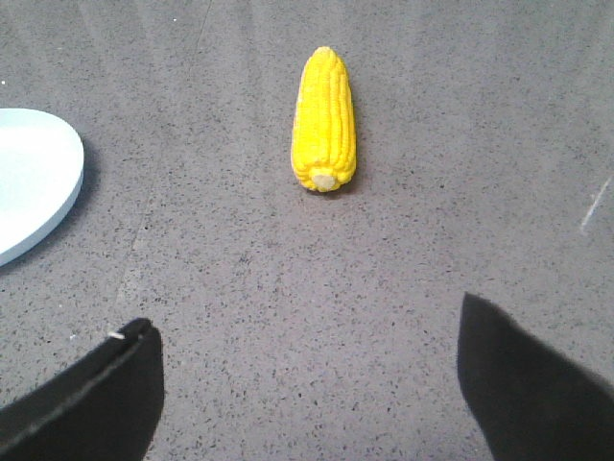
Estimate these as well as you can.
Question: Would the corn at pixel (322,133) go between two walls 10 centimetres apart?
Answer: Yes.

